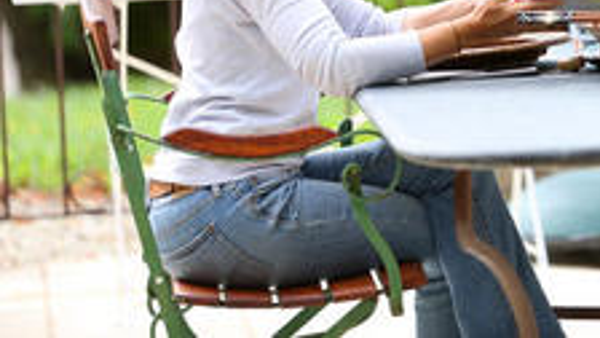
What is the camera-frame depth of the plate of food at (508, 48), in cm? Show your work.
Opposite edges: (442, 61), (560, 43)
Real size across the view ≈ 17.5 cm
Apparent size = sqrt((560 - 442)^2 + (61 - 43)^2) = 119 px
Focal length ≈ 3460 px
Depth = focal length * real size / apparent size = 3460 * 17.5 / 119 = 508.8 cm
